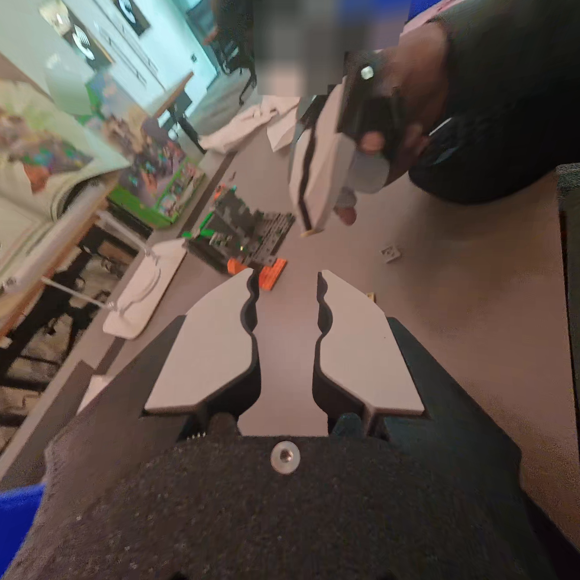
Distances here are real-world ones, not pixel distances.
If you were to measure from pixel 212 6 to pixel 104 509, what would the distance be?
249mm

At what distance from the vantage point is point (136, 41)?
4095 mm

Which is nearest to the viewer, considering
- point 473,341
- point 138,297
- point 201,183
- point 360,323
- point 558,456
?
point 360,323

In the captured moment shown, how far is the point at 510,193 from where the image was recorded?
0.227m

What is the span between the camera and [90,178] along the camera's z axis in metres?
0.408

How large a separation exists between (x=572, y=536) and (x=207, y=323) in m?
0.213

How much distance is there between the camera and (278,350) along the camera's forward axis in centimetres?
27.3

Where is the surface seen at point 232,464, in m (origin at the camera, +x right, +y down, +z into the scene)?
(-0.011, 0.034, 0.048)

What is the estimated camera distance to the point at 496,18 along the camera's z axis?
0.169 metres

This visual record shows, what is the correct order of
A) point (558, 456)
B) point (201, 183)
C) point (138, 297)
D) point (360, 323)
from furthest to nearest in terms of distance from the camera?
point (201, 183) → point (138, 297) → point (558, 456) → point (360, 323)

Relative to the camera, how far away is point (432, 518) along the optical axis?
4.2 cm

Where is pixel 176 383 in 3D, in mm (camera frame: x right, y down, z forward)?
(-31, 26, 67)

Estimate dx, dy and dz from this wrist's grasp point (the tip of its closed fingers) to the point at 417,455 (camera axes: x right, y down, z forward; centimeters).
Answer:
(2.9, 4.6, -9.0)

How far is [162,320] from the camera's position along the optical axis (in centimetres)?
42.0

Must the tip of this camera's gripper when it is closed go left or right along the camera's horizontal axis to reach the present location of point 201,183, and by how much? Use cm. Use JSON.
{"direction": "left", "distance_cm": 23.6}

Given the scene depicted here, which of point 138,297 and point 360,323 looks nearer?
point 360,323

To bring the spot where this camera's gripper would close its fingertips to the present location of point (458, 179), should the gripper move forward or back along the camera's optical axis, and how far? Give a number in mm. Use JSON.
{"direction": "forward", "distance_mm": 102}

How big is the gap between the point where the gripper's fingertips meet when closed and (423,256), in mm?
168

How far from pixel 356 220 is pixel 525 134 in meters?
0.169

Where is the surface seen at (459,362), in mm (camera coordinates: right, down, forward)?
(129, 55, 185)

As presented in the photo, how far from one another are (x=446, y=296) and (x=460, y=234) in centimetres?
6.8

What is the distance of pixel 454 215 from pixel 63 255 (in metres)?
1.775

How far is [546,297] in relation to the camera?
0.178 meters

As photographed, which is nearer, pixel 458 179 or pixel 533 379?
pixel 533 379

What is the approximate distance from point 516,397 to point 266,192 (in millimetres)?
438

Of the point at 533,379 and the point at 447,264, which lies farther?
the point at 447,264

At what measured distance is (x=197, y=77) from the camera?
489.5cm
